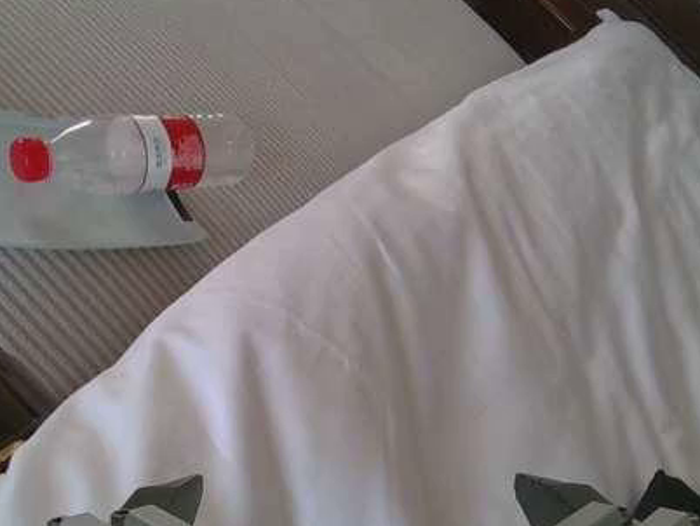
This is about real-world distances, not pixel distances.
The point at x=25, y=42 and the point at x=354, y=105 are 42.3 centimetres apart.
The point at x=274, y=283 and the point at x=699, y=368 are 42.7 centimetres apart.
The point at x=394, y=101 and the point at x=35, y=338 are 69.5 centimetres apart.
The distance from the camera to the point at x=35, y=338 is 44.8 centimetres.
